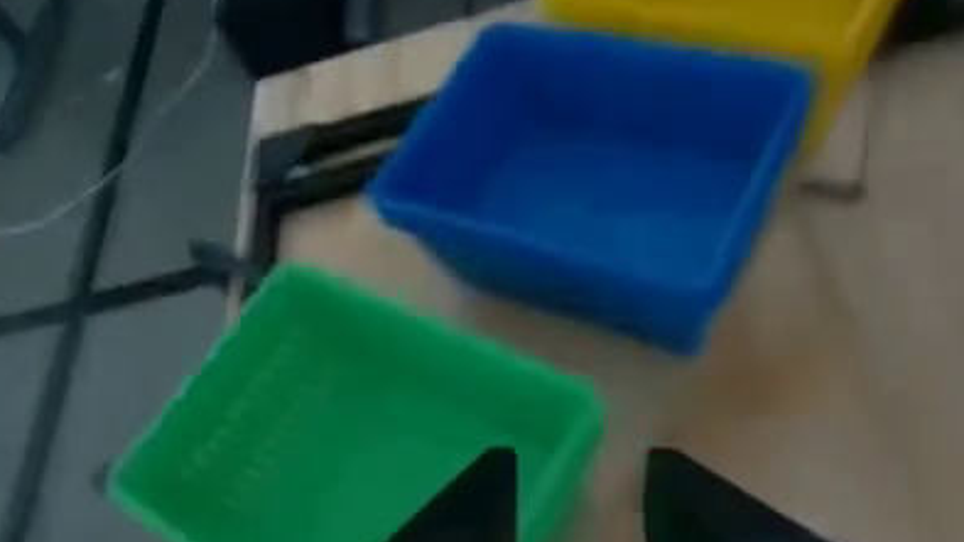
- Work out how far left or right the green basket seen at [349, 398] is from the claw.
- left: 8.8 centimetres
- How far would the fingers have to move in a straight line to touch the blue basket seen at [577, 177]?
- approximately 30.1 centimetres
